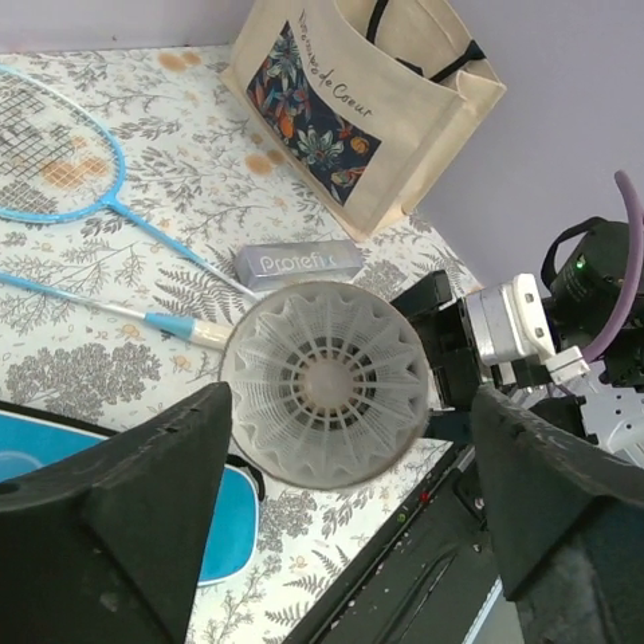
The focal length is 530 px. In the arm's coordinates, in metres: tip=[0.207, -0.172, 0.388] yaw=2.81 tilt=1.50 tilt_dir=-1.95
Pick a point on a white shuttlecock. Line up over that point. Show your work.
White shuttlecock: at (324, 365)
Going straight down, the gripper lands at: (299, 434)
Offset right in the picture ≈ 0.004 m
Offset up in the picture ≈ 0.025 m
Picture right, in the arm's axes = (cos(yaw), sin(yaw)) = (cos(2.81), sin(2.81)) = (-0.946, 0.326)
Picture up, in the arm's axes = (-sin(yaw), cos(yaw)) = (-0.326, -0.946)
Move = offset right × picture right + offset up × picture up = 0.004 × (-0.946, 0.326) + 0.025 × (-0.326, -0.946) = (-0.012, -0.022) m
Target = tip + move = (0.207, -0.172) + (-0.012, -0.022) = (0.195, -0.194) m
Distance to move = √((-0.012)² + (-0.022)²) = 0.025 m
Lined up before the move (within 0.02 m)? 0.025 ≥ 0.02, so no
